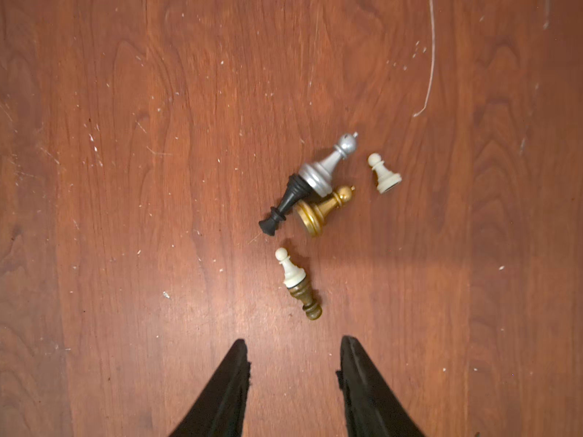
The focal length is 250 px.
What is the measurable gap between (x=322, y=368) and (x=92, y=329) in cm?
17.7

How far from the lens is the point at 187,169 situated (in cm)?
17.7

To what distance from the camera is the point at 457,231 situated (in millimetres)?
163

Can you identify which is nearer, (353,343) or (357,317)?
(353,343)

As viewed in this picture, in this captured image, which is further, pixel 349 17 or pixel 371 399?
pixel 349 17

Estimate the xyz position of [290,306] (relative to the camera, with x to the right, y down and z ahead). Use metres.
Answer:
(-0.001, 0.059, 0.177)

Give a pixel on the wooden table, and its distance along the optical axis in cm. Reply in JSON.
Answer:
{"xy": [112, 190], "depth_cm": 18.3}

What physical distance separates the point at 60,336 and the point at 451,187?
30.7cm

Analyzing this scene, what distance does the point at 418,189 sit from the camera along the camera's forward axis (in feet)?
0.535

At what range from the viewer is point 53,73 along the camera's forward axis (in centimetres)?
18.1

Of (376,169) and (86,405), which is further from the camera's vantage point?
(86,405)

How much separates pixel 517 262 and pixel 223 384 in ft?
0.640

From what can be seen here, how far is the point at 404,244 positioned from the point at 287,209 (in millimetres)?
84

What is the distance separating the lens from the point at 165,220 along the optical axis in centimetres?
18.1

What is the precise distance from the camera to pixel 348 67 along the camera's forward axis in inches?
6.36

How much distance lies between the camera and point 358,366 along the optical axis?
0.077m

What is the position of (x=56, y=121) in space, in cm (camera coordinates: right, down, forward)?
(-17.2, -6.7, 18.3)

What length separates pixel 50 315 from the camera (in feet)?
0.642
